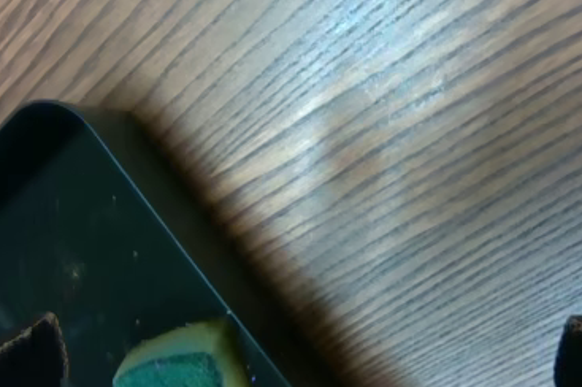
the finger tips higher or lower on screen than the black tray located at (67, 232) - lower
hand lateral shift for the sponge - left: 5.4 cm
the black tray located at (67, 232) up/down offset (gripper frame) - down: 6.7 cm
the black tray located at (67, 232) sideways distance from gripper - left: 11.8 cm
